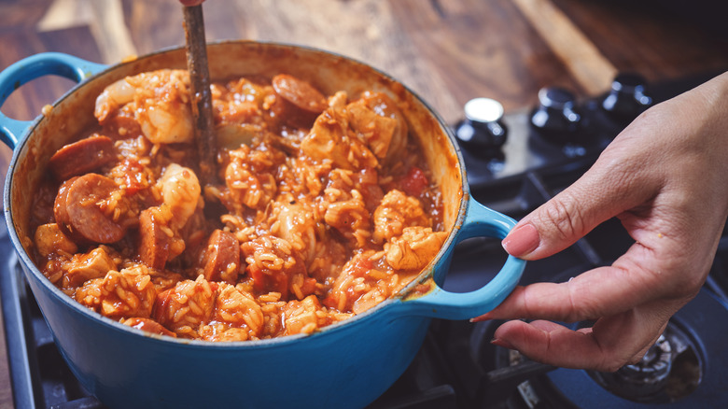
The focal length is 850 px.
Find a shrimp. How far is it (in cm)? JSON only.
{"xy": [152, 105], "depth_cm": 47.2}
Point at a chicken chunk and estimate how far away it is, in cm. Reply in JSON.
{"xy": [119, 293], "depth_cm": 40.5}
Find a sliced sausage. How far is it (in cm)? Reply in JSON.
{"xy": [91, 209], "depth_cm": 43.6}
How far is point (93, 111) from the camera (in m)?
0.50
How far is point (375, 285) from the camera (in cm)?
44.3
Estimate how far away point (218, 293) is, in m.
0.43
